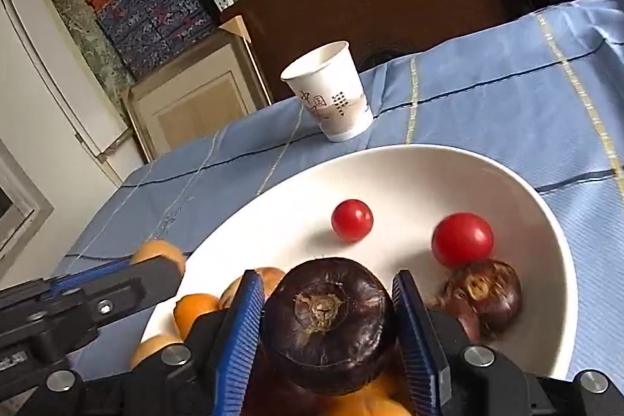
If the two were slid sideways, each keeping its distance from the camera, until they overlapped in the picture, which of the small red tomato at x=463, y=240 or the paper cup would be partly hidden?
the paper cup
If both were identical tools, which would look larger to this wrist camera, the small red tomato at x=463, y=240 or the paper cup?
the small red tomato
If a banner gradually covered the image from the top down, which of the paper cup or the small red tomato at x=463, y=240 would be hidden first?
the paper cup
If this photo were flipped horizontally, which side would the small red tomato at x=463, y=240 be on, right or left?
left
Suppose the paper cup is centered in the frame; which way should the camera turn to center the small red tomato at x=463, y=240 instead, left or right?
right
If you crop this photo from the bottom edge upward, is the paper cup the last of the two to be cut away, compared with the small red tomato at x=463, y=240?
yes
